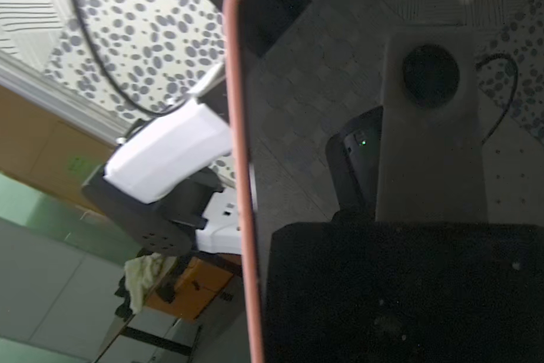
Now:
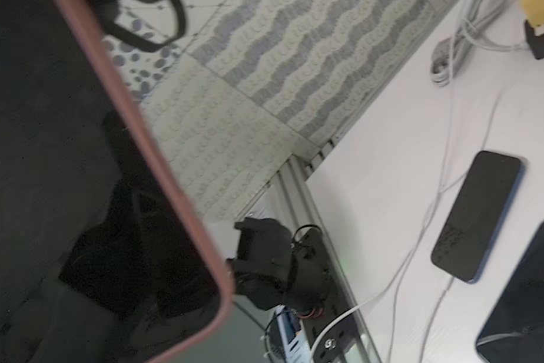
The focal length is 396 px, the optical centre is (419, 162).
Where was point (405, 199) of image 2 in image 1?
hidden
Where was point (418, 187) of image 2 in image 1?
out of view
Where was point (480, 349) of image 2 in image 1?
out of view
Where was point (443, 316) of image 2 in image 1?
out of view
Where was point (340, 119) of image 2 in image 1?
hidden
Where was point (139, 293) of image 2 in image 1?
moved
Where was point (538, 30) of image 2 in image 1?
out of view
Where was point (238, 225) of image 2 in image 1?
hidden
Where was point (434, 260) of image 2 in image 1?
out of view
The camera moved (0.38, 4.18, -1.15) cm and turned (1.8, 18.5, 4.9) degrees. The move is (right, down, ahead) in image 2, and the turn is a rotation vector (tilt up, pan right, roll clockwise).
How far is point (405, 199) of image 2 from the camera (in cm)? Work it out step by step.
In image 1: hidden, so can't triangulate
Depth by eye ~ 55.9 cm
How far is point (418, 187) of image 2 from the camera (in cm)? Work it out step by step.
In image 1: out of view, so can't triangulate
Depth by eye ~ 55.3 cm
